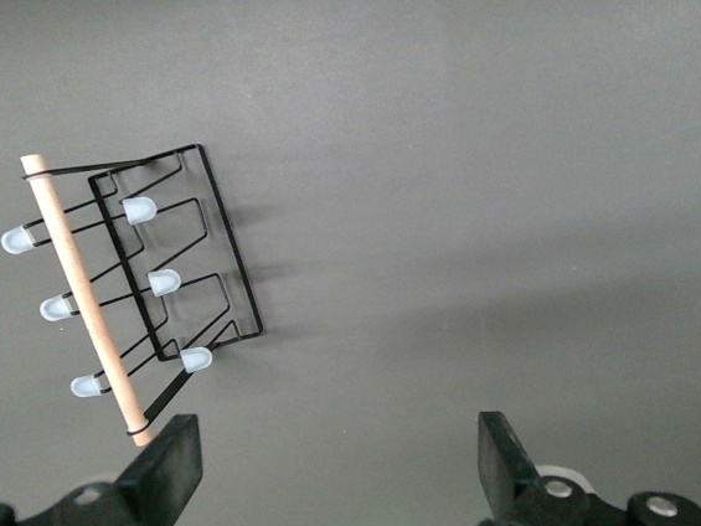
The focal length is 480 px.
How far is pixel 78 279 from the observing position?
0.386 meters

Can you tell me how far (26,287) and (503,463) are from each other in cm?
62.7

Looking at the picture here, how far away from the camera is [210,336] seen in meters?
0.580

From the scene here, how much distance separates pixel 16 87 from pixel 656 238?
71.3 cm

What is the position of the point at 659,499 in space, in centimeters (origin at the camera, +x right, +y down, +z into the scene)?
(6.3, 4.8, 9.5)

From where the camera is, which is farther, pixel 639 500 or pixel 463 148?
pixel 463 148

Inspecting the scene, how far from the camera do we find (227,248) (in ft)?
1.811

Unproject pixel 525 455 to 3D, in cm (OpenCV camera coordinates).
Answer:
(4.5, 5.0, 12.1)

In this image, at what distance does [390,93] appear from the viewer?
1.635 ft

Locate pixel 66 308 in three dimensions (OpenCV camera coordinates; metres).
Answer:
(-0.241, 0.038, 0.415)

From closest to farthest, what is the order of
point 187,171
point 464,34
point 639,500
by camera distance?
point 639,500 → point 464,34 → point 187,171

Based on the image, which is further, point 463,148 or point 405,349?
point 405,349

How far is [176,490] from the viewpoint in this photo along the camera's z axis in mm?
136

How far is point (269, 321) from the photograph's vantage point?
0.569 meters

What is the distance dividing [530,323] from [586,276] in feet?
0.267

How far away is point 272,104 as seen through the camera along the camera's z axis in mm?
510

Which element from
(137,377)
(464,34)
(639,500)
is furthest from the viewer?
(137,377)

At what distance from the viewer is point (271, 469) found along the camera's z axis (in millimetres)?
617

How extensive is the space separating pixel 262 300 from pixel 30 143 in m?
0.306

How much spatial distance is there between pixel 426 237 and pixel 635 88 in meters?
0.264

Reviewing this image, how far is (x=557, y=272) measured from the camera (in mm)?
529

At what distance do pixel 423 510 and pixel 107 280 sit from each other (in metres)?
0.485

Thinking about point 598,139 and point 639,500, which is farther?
point 598,139
